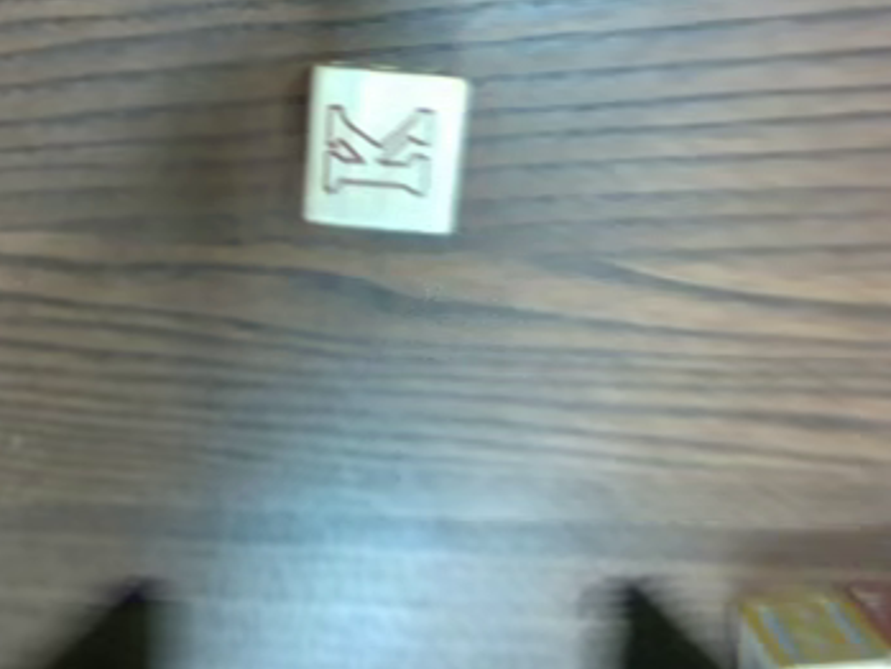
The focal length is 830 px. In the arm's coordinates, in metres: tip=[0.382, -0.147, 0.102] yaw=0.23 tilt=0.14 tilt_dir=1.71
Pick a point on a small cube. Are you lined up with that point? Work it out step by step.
Small cube: at (384, 113)
Spot straight below the gripper: (364, 321)
Offset right in the picture ≈ 0.004 m
Offset up in the picture ≈ 0.051 m
Picture right, in the arm's axes = (cos(yaw), sin(yaw)) = (cos(0.23), sin(0.23)) = (0.974, 0.228)
Picture up, in the arm's axes = (-sin(yaw), cos(yaw)) = (-0.228, 0.974)
Move = offset right × picture right + offset up × picture up = 0.004 × (0.974, 0.228) + 0.051 × (-0.228, 0.974) = (-0.008, 0.051) m
Target = tip + move = (0.382, -0.147) + (-0.008, 0.051) = (0.374, -0.096) m
Distance to move = √((-0.008)² + 0.051²) = 0.052 m
Lined up (within 0.02 m)? 0.052 ≥ 0.02, so no
